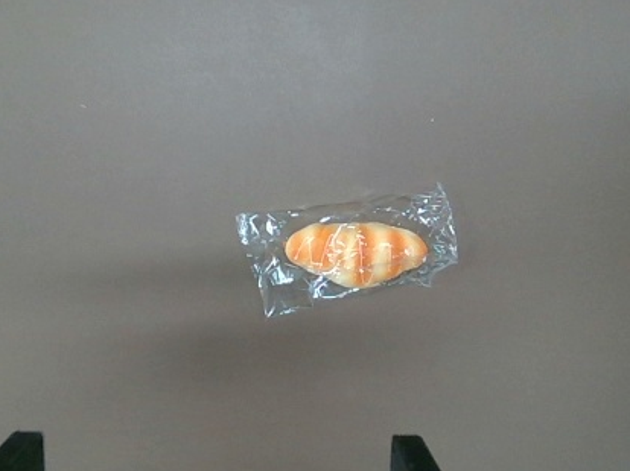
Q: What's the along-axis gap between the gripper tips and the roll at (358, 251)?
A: 374 millimetres
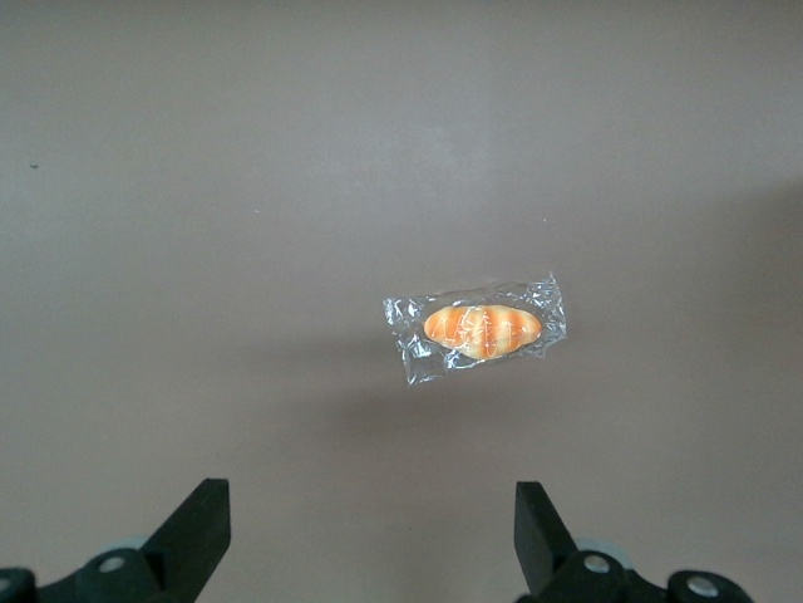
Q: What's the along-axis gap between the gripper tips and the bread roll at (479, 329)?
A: 374 millimetres
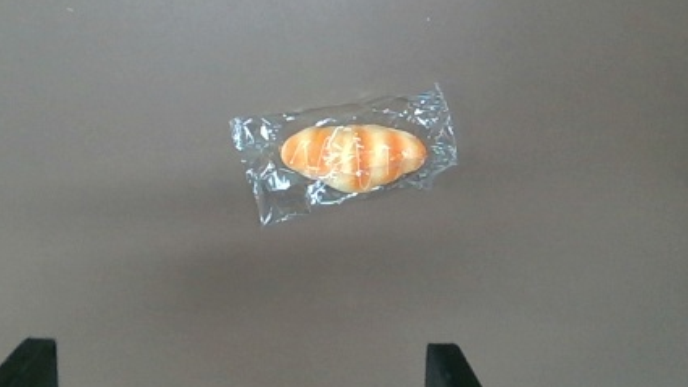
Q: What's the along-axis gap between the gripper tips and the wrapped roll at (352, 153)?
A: 392 millimetres
